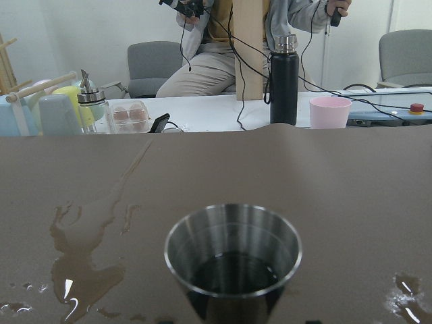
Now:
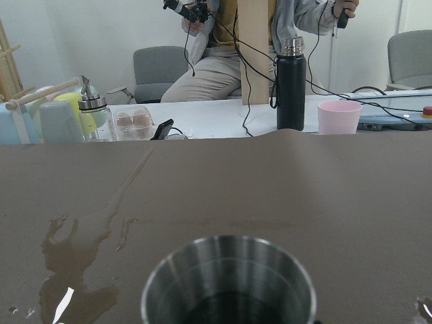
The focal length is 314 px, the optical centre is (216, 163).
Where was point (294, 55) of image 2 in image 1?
[287, 52]
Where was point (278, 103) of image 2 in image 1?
[271, 99]
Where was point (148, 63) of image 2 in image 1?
[143, 58]
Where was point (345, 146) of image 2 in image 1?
[335, 139]
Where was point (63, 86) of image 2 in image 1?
[61, 80]
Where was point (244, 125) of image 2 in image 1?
[238, 120]
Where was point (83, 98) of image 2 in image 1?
[82, 92]
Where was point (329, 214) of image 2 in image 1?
[318, 201]
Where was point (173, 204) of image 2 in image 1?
[172, 192]
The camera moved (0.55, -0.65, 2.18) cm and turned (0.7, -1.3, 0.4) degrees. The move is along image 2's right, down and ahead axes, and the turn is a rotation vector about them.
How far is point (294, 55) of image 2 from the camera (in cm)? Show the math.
In image 1: (287, 52)
Lens distortion: small
Without the rotation = (287, 52) rotated by (-0.7, 1.3, -0.4) degrees = (293, 55)
Parallax in x = 293 - 294 = -1 px, too small to triangulate
Depth by eye ≈ 74.6 cm
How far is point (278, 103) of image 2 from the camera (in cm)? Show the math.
In image 1: (271, 99)
Lens distortion: small
Without the rotation = (271, 99) rotated by (-0.7, 1.3, -0.4) degrees = (278, 102)
Parallax in y = 102 - 103 = -1 px, too small to triangulate
Depth by eye ≈ 80.3 cm
